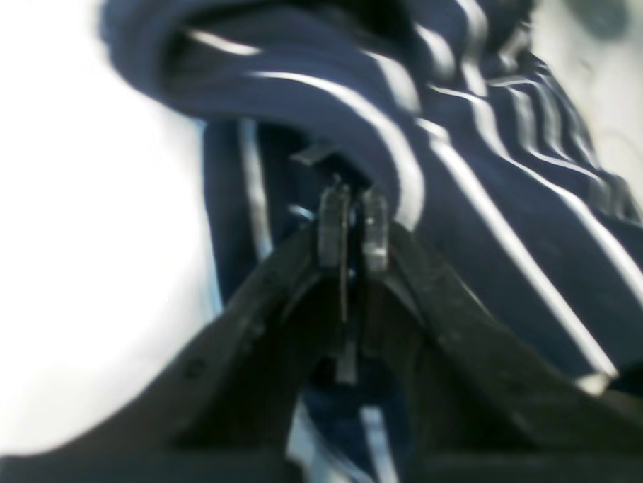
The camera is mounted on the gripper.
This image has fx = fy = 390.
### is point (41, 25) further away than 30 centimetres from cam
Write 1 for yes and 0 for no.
0

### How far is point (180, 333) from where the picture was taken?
15.7 centimetres

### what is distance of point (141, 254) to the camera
16.0 centimetres

